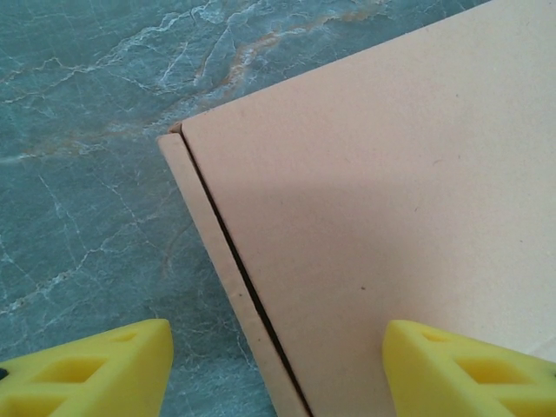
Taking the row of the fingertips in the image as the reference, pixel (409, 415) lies below it.
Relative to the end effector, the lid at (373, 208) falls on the right.
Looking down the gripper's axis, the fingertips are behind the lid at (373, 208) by 19 mm.
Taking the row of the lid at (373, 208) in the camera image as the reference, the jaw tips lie below it.
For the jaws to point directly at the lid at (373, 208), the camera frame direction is up.
